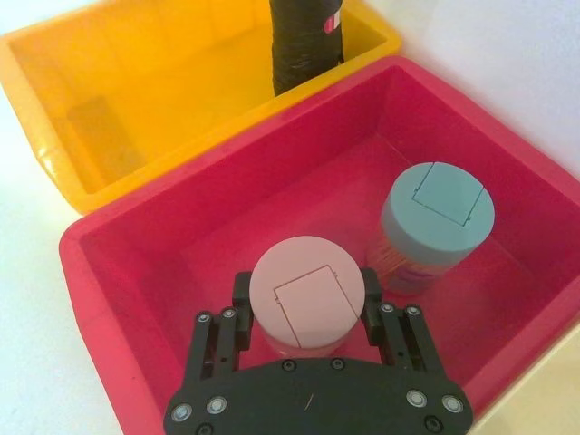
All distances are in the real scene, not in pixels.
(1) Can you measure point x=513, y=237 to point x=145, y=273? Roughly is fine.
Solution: Best guess: 239 millimetres.
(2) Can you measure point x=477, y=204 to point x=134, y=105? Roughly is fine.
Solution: Best guess: 283 millimetres.
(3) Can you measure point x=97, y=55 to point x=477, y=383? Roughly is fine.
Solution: Best guess: 341 millimetres.
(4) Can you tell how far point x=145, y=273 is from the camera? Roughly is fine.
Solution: 235 millimetres from the camera.
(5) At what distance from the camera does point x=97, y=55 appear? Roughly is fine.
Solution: Around 289 millimetres.
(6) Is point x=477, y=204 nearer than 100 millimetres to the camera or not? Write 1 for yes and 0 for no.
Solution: 0
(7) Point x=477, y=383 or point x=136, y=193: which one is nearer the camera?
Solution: Point x=477, y=383, by the look of it.
